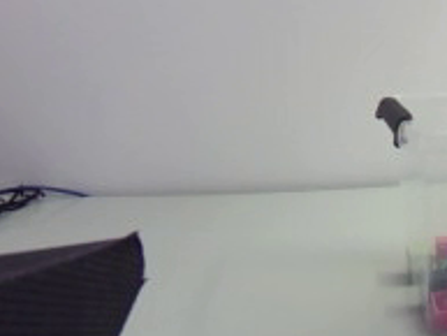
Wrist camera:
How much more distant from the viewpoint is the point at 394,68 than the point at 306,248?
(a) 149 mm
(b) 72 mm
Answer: (a) 149 mm
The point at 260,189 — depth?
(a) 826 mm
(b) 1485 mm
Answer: (a) 826 mm
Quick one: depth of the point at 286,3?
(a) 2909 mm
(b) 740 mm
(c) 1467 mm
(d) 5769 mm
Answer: (b) 740 mm
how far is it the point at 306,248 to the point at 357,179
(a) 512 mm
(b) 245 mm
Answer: (b) 245 mm
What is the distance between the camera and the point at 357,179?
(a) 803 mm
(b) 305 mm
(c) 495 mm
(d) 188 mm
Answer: (a) 803 mm
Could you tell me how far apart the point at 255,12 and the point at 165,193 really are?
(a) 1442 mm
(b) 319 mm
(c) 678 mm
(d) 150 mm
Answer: (b) 319 mm
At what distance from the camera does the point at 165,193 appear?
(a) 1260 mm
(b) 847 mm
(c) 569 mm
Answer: (b) 847 mm
